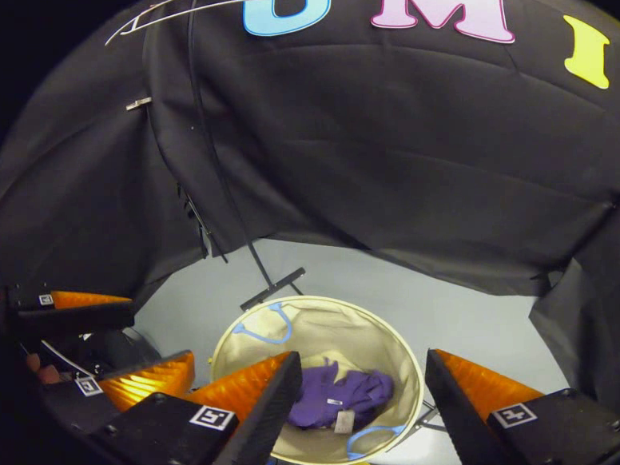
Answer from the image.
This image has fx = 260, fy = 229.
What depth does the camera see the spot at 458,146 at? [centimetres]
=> 56.2 cm
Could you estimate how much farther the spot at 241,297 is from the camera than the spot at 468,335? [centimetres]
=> 35.9 cm
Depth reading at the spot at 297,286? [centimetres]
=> 107.3 cm
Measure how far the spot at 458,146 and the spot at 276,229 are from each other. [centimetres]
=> 86.7 cm
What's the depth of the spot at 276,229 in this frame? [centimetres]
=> 119.5 cm
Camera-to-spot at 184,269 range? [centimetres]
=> 134.2 cm
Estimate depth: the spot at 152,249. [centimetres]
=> 119.5 cm
